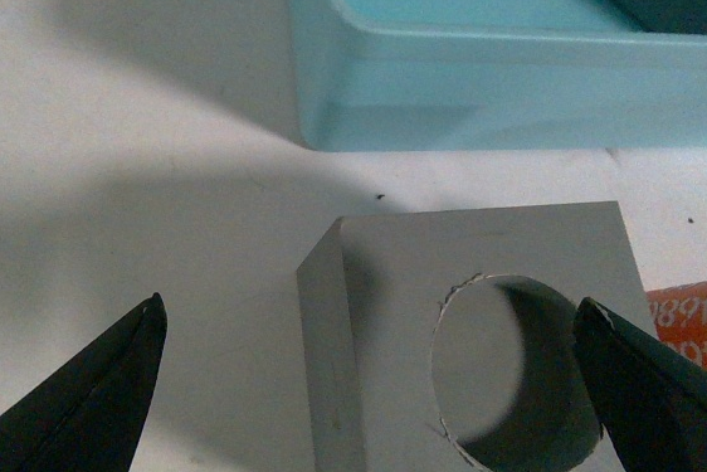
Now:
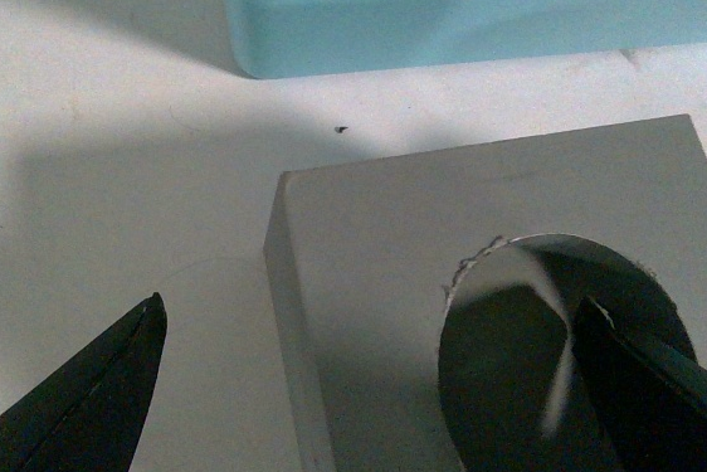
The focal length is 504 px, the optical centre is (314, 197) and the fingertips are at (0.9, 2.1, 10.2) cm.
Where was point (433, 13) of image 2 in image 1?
[462, 117]
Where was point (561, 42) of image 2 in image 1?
[558, 141]
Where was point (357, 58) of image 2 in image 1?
[399, 142]
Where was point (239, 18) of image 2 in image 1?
[317, 109]
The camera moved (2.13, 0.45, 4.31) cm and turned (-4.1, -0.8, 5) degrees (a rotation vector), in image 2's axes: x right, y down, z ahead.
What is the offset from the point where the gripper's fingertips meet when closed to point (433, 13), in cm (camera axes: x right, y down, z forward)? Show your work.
In image 1: (462, 117)
Lens distortion: small
With the camera's turn undone = (462, 117) rotated by (4.1, 0.8, -5) degrees = (463, 66)
Shift in y = 66 - 13 = 53 px
Pixels from centre = 66 - 197 = -131 px
Depth = (focal length · move down - pixels from centre · move ahead) / shift = (504 · 0.45 - (-131) · 4.31) / 53 = (226.8 - (-564.61)) / 53 = 791.41 / 53 = 14.9 cm
Right of the camera = (x - centre x) · depth / focal length = (433 - 314) · 14.9 / 504 = 3.5 cm
Down from the camera = (y - centre y) · depth / focal length = (13 - 197) · 14.9 / 504 = -5.4 cm
Offset = (right, down, depth) - fingertips = (3.5, -5.4, 14.9) - (0.9, 2.1, 10.2) = (2.6, -7.5, 4.7) cm
Between the fingers? no
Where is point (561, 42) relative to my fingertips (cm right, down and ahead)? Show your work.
In image 1: (558, 141)
Lens distortion: small
With the camera's turn undone = (558, 141) rotated by (4.1, 0.8, -5) degrees = (562, 82)
Shift in y = 82 - 42 = 40 px
Pixels from centre = 82 - 197 = -115 px
Depth = (focal length · move down - pixels from centre · move ahead) / shift = (504 · 0.45 - (-115) · 4.31) / 40 = (226.8 - (-495.65)) / 40 = 722.45 / 40 = 18.1 cm
Right of the camera = (x - centre x) · depth / focal length = (561 - 314) · 18.1 / 504 = 8.9 cm
Down from the camera = (y - centre y) · depth / focal length = (42 - 197) · 18.1 / 504 = -5.6 cm
Offset = (right, down, depth) - fingertips = (8.9, -5.6, 18.1) - (0.9, 2.1, 10.2) = (8.0, -7.7, 7.9) cm
Between the fingers? no
